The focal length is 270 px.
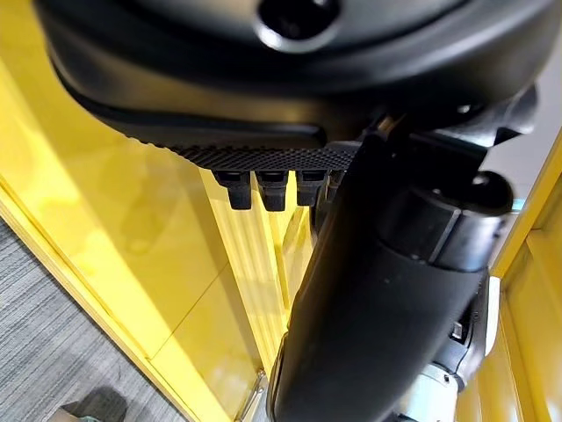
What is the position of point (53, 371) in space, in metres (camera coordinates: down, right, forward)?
(0.355, -0.572, 0.627)

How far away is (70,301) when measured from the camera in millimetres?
665

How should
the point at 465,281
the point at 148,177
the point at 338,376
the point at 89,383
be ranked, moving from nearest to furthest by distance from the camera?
1. the point at 465,281
2. the point at 338,376
3. the point at 148,177
4. the point at 89,383

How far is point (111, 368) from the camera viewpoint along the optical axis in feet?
2.558

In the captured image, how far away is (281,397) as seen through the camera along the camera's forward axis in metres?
0.112

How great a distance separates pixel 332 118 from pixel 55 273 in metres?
0.621

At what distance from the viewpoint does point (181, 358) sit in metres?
0.769

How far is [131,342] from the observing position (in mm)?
613

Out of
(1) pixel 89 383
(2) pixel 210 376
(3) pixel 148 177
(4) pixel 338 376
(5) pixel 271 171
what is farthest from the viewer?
(2) pixel 210 376

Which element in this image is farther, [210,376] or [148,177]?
[210,376]

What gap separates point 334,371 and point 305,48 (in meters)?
0.088

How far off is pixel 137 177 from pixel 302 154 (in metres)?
0.594

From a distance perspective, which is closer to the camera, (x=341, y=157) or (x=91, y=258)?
(x=341, y=157)

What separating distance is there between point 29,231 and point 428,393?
22.52 inches

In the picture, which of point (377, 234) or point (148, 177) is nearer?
point (377, 234)

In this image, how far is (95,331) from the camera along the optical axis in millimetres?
729

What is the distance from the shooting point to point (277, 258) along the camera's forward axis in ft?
0.836

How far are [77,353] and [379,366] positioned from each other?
887 millimetres

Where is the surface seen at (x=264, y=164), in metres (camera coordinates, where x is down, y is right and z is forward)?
(-0.023, -0.012, 0.108)

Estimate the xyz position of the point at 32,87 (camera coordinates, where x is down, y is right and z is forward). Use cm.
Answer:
(-20.3, -39.4, 39.6)

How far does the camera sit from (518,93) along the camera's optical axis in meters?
0.048

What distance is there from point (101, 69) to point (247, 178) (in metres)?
0.103

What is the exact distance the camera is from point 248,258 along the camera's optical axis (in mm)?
249
